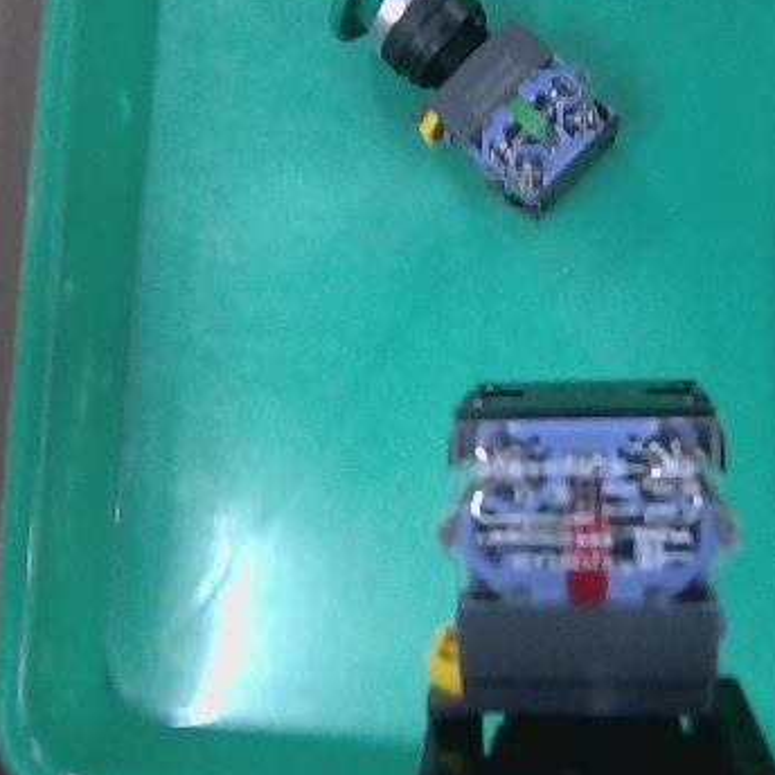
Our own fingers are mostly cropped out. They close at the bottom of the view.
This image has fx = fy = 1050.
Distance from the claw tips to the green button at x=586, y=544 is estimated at 4.0 centimetres.
